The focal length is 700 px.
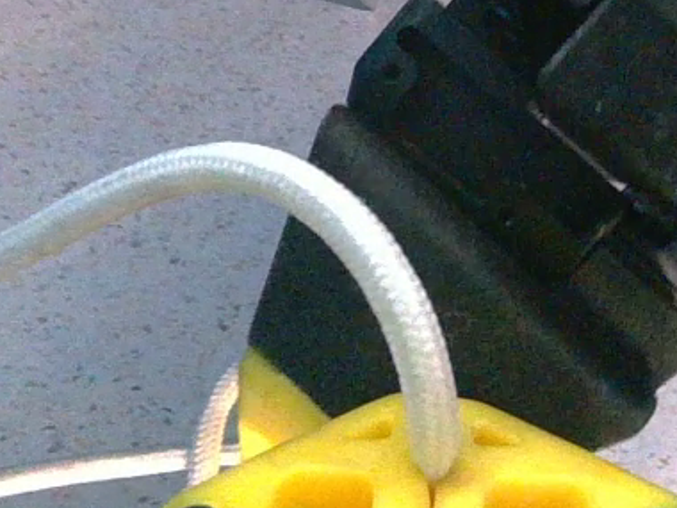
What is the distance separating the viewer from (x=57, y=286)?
26.6 centimetres

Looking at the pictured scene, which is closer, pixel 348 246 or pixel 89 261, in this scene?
pixel 348 246

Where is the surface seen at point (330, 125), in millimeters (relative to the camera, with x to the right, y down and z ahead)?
(-1, -18, 96)

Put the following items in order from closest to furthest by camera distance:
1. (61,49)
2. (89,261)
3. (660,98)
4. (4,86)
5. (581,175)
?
1. (660,98)
2. (581,175)
3. (89,261)
4. (4,86)
5. (61,49)

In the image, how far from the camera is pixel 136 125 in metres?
0.33

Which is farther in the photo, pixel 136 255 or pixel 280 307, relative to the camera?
pixel 136 255

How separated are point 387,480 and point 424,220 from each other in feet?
0.11

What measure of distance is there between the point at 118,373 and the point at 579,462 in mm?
198

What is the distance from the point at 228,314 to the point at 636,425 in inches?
7.48

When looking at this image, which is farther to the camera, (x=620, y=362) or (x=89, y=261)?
(x=89, y=261)

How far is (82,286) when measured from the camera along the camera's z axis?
268 millimetres

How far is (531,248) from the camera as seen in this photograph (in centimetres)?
9.4

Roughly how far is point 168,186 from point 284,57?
0.32 meters

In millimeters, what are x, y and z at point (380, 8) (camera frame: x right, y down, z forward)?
(26, -151, 415)

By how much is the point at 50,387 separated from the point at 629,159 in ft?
0.72

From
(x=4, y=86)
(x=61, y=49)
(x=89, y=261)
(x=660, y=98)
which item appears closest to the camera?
(x=660, y=98)

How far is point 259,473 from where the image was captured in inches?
2.92

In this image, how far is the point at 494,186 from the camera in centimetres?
9.6

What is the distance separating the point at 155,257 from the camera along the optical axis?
0.28 meters

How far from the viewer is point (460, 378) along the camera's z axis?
94 mm

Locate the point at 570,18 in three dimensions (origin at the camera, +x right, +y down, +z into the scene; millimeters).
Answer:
(23, -23, 64)

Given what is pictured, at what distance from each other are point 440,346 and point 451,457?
0.01 meters

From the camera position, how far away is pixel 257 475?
0.07 m
